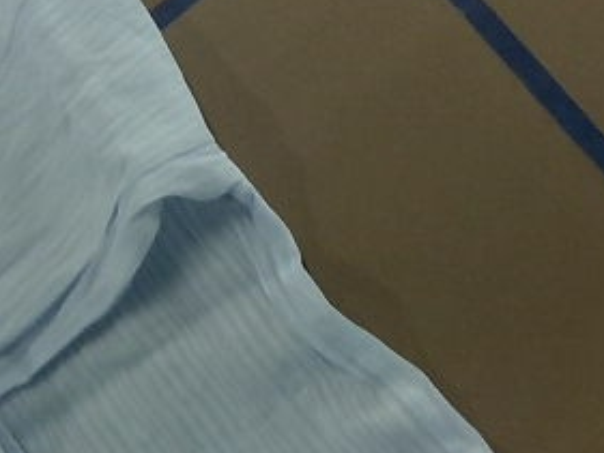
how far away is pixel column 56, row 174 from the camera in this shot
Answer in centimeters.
39.6

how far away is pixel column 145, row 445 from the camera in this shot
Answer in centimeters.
38.1

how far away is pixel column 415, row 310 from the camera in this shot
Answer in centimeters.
37.0

